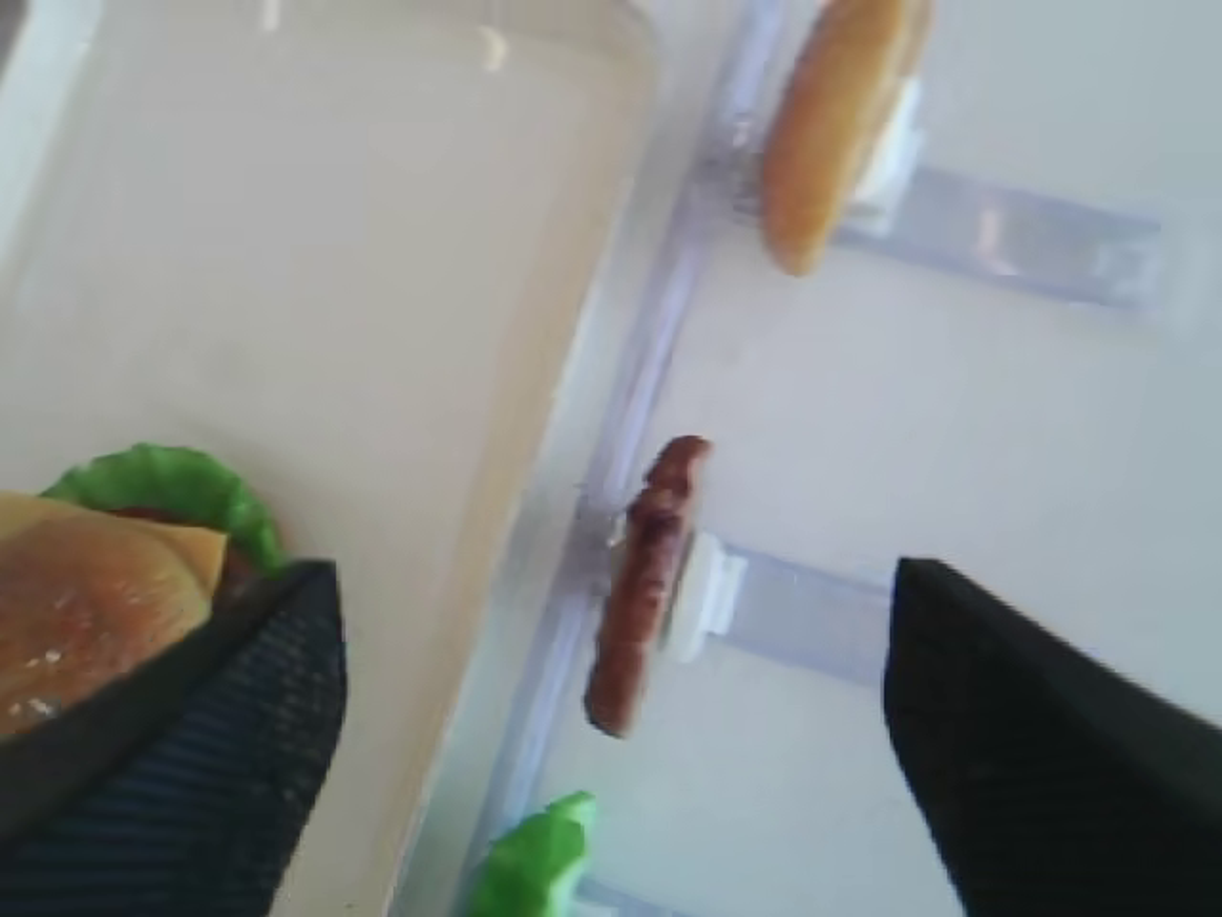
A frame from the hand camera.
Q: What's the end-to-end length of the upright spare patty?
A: 0.088 m.
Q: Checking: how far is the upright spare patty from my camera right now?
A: 0.243 m.
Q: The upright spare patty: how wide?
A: 0.017 m.
